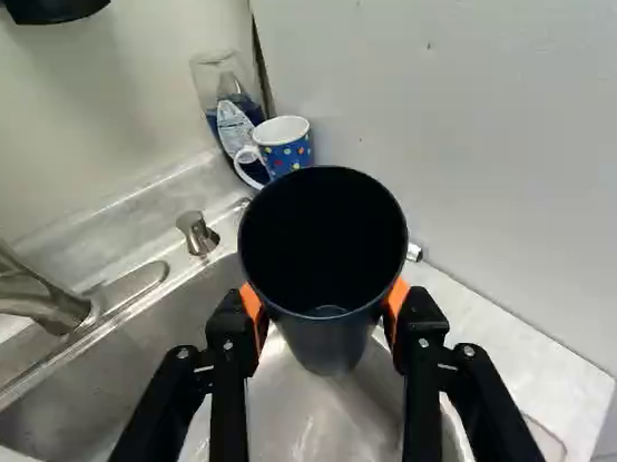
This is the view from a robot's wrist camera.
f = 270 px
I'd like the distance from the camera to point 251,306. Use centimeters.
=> 14.7 centimeters
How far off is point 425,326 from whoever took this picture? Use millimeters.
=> 119 millimeters
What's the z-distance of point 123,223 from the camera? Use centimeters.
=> 44.6 centimeters
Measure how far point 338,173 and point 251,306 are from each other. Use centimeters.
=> 8.6 centimeters
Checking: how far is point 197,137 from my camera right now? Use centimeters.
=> 48.0 centimeters
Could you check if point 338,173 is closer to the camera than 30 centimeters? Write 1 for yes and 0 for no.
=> 1
